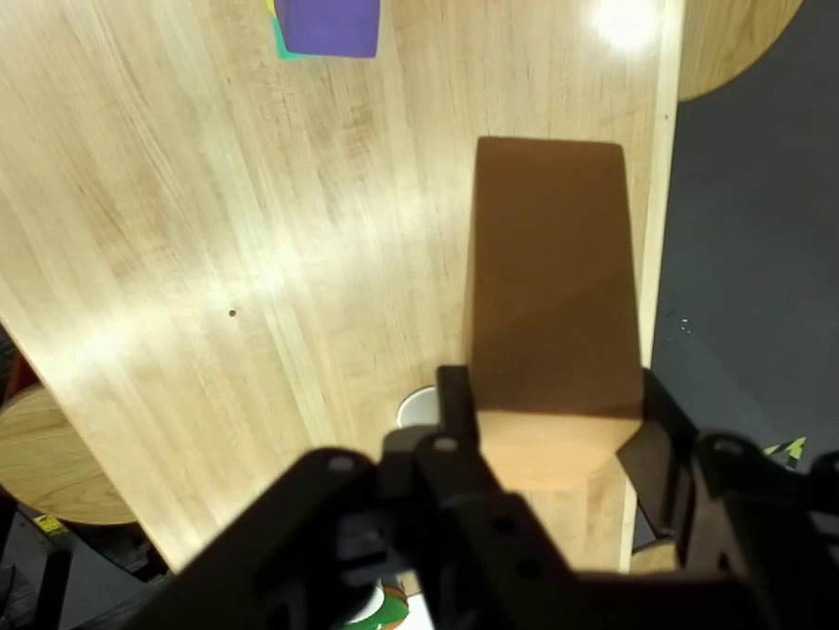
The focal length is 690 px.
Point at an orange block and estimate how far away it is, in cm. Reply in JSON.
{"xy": [555, 282], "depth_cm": 16.4}
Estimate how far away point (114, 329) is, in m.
0.59
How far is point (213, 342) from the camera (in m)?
0.62
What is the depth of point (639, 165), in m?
0.60
